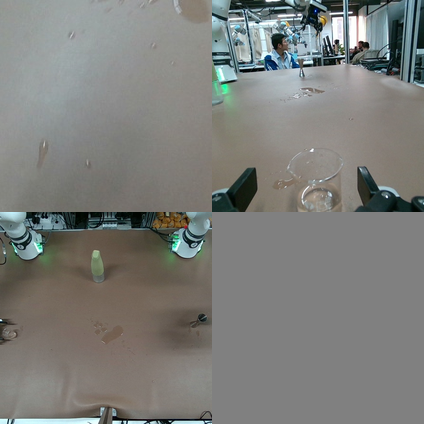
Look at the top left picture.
Q1. What is the Euclidean distance between the spot at [108, 80] and the spot at [147, 101] (centimeters)?
A1. approximately 5.8 centimeters

Q2. What is the Euclidean distance between the spot at [145, 130] and the spot at [149, 154] (centimeters)?
A2. approximately 3.2 centimeters

Q3. What is the Euclidean distance between the spot at [51, 205] and the spot at [197, 183] (centimeters)?
A3. approximately 18.8 centimeters

Q4. What depth does the camera see the spot at [197, 183] at (centimeters)?
A4. approximately 47.0 centimeters

Q5. Guess how far the spot at [149, 154] is from the lens. Report lengths in centimeters.
A5. approximately 46.9 centimeters

Q6. Going by depth from the camera, is the spot at [108, 80] the nearer one relative to the spot at [51, 179]? True or false?
A6. false

Q7. Camera-to-spot at [147, 101] range (centimeters)?
A7. approximately 50.0 centimeters

Q8. Please verify whether the lens is less than 30 centimeters from the spot at [145, 130]. True or false?
A8. false

